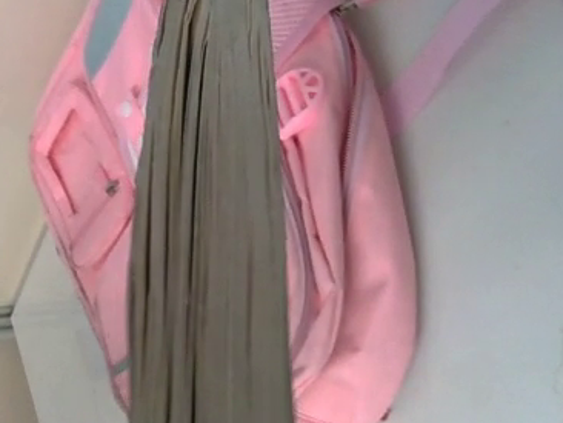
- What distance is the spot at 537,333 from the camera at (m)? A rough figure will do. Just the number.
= 0.30
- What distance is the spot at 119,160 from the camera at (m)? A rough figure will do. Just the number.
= 0.49
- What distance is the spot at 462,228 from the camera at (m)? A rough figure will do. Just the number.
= 0.33
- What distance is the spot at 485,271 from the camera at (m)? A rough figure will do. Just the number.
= 0.32
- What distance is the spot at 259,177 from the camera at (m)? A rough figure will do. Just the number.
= 0.07
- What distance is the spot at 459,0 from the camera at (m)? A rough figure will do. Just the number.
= 0.33
